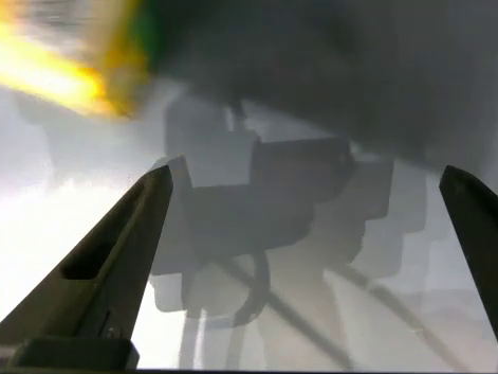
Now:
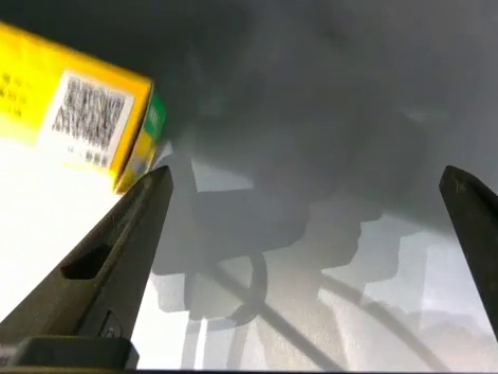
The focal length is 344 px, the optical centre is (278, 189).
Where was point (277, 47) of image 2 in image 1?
out of view
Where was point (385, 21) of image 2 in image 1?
out of view
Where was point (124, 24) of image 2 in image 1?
out of view
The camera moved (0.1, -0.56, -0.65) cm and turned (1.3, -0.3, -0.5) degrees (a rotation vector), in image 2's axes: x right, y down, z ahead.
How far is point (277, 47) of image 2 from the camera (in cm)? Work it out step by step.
Same point in image 1: out of view, so can't triangulate
Depth by eye ≈ 15.9 cm
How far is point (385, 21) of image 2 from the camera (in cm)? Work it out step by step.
Same point in image 1: out of view, so can't triangulate
Depth by eye ≈ 17.2 cm
